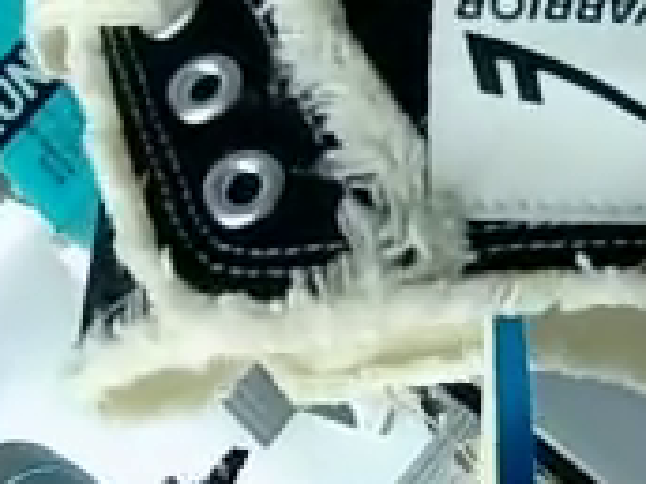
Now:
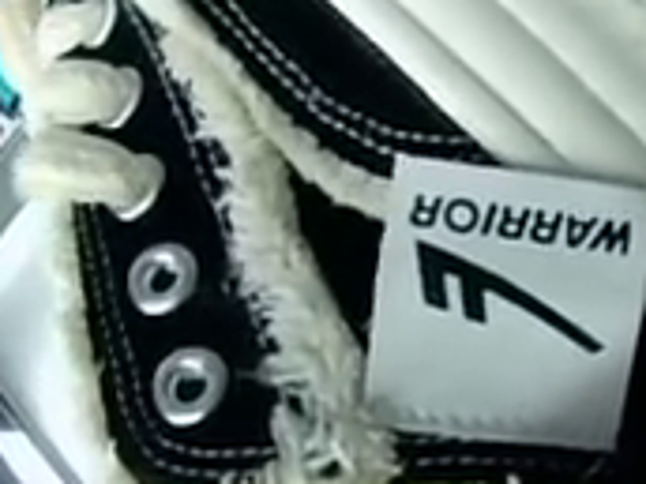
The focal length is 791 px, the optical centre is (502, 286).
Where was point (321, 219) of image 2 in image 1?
[369, 12]
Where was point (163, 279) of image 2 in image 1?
[205, 87]
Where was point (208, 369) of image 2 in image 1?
[262, 169]
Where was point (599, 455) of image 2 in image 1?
out of view
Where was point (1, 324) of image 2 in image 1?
out of view
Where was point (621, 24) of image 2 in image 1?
out of view
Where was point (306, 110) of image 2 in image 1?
out of view
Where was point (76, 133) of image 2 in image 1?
out of view
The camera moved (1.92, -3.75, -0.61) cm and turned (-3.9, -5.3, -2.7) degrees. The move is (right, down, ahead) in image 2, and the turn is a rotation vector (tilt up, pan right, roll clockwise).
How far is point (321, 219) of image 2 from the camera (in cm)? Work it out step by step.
Match in image 1: (369, 12)
Lens distortion: too large to triangulate
Depth: about 11.2 cm
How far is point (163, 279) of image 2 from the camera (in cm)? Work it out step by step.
Match in image 1: (205, 87)
Lens distortion: too large to triangulate
Depth: about 11.4 cm
